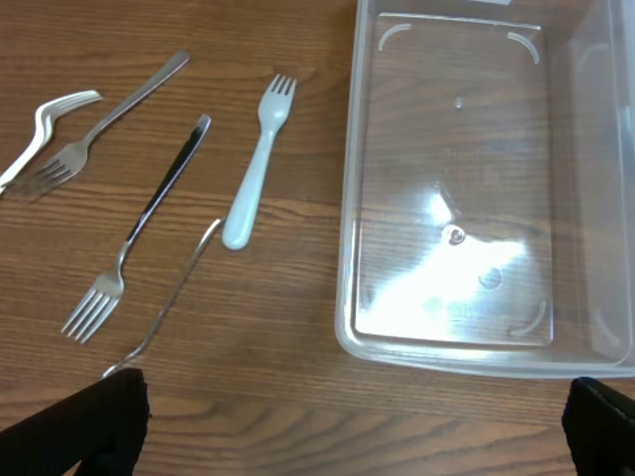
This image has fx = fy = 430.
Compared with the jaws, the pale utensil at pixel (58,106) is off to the left.
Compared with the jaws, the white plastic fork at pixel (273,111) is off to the left.
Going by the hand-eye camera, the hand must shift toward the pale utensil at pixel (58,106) up.
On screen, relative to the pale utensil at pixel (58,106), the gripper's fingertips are lower.
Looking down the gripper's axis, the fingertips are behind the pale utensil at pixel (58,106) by 0.300 metres.
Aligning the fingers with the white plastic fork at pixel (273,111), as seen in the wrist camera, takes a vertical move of 0.009 metres up.
